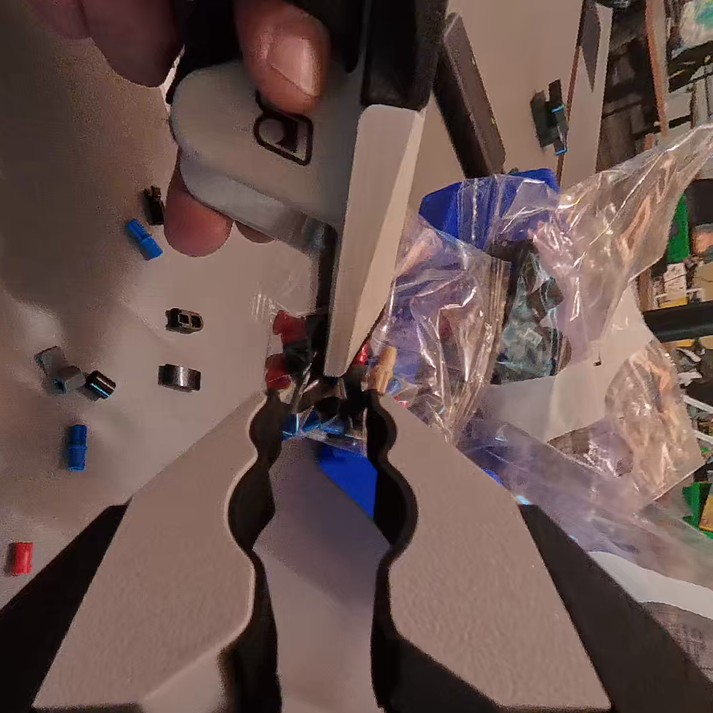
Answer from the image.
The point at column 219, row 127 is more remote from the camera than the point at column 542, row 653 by 0.077 meters.
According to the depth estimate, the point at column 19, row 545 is 0.156 meters from the camera.
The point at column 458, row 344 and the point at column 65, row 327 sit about 0.182 meters from each other.
